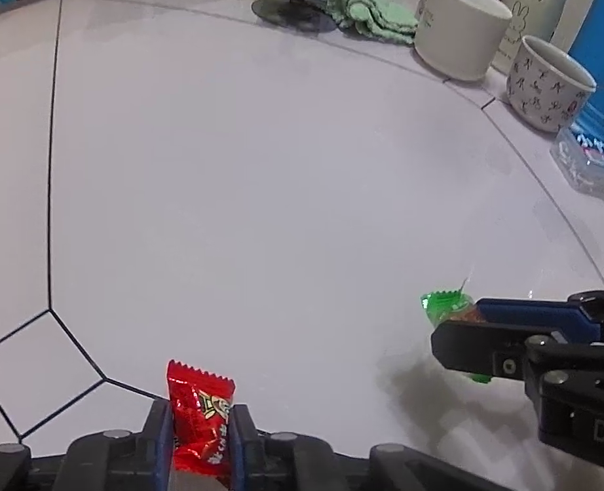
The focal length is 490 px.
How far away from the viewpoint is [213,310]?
0.223 m

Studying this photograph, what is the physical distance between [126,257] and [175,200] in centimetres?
4.7

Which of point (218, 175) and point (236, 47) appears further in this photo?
point (236, 47)

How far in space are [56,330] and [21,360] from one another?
0.070ft

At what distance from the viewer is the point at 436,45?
433 millimetres

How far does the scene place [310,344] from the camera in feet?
0.735

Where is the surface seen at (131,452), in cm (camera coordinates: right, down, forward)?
(-3.7, 4.6, 9.7)

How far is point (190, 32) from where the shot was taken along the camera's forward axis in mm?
397

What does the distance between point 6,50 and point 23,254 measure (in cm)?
23.4

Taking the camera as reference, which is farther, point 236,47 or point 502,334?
point 236,47

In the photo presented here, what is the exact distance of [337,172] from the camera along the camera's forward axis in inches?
12.21

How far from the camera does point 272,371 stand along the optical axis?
0.690 feet

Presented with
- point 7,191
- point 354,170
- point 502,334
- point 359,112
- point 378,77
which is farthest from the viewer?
point 378,77

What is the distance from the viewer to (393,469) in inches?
3.41

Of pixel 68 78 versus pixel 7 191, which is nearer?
pixel 7 191

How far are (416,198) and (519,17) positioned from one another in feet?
1.038

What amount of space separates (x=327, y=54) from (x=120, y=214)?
10.43 inches

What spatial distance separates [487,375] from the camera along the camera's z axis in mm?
162

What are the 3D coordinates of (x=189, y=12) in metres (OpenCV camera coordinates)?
(-0.098, -0.228, 0.427)

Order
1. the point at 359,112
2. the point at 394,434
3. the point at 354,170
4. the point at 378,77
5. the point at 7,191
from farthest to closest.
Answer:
the point at 378,77 > the point at 359,112 > the point at 354,170 > the point at 7,191 > the point at 394,434

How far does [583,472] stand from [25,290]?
30.7 centimetres

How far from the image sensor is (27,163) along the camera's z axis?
254mm

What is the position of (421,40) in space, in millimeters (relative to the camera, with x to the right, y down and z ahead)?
(125, -201, 446)
